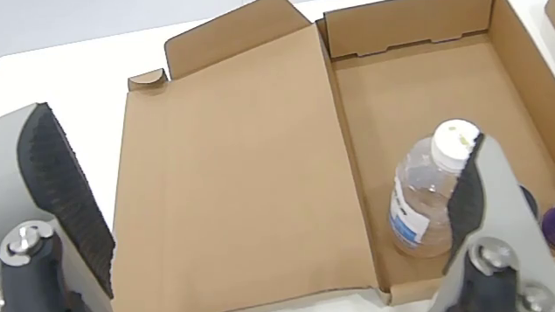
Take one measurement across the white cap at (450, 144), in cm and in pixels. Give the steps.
Real size ≈ 3.6 cm
Endpoints: (441, 170), (461, 119)
Size in the image = sqrt((461 - 441)^2 + (170 - 119)^2) = 55 px
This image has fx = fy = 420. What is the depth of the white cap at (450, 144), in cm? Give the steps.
Distance = focal length * real size / size in the image = 420 * 3.6 / 55 = 27.5 cm
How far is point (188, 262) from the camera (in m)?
0.41
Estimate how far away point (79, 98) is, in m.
0.58
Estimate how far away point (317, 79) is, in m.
0.46
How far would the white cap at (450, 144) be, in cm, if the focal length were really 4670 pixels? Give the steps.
Distance = focal length * real size / size in the image = 4670 * 3.6 / 55 = 305.7 cm
